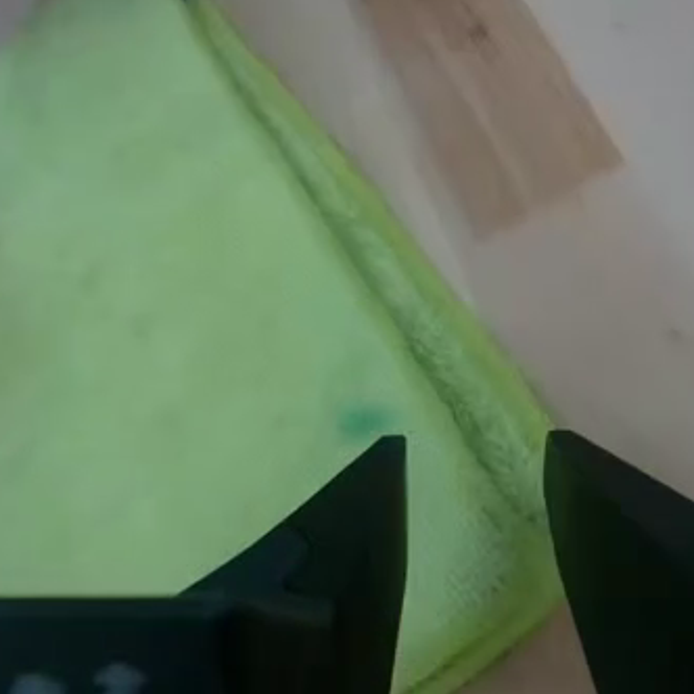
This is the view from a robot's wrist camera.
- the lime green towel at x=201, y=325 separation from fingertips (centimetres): 11
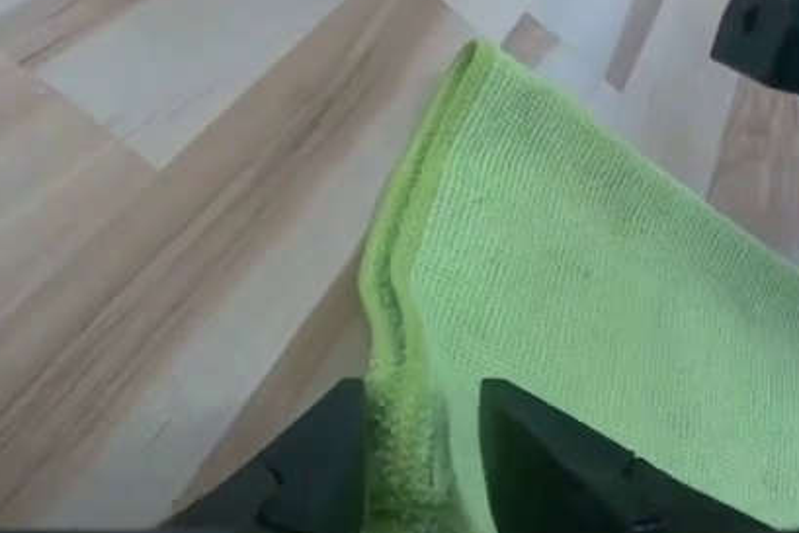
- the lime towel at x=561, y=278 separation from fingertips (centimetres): 8
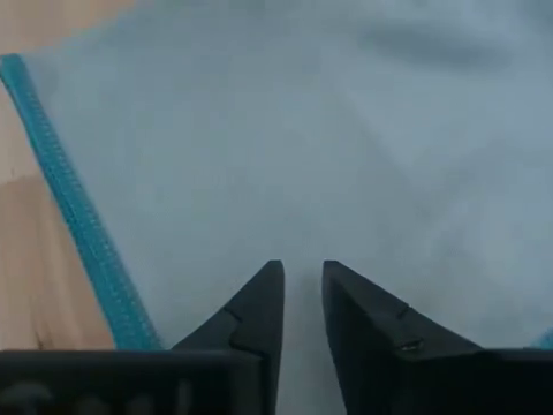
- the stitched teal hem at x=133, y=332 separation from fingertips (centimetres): 6
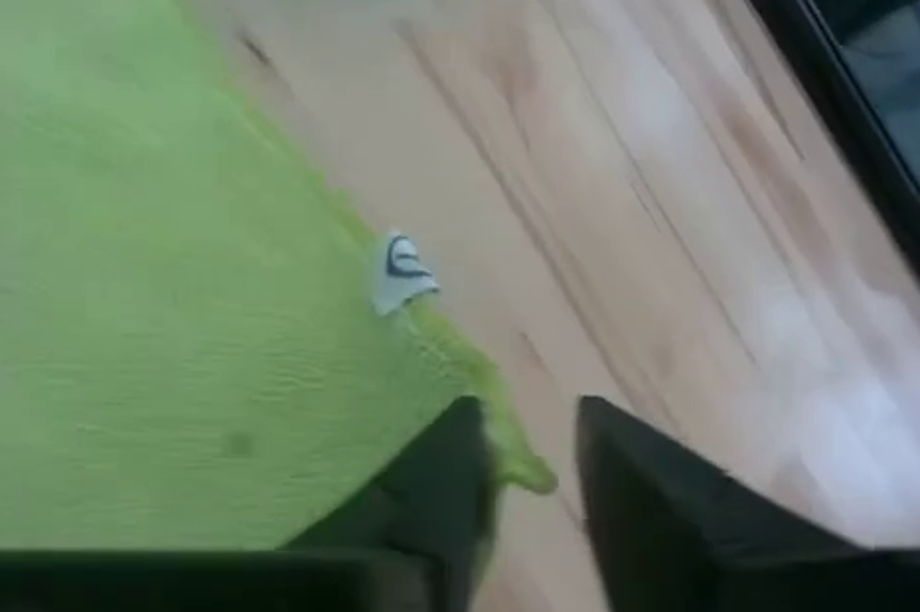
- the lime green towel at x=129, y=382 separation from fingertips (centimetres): 9
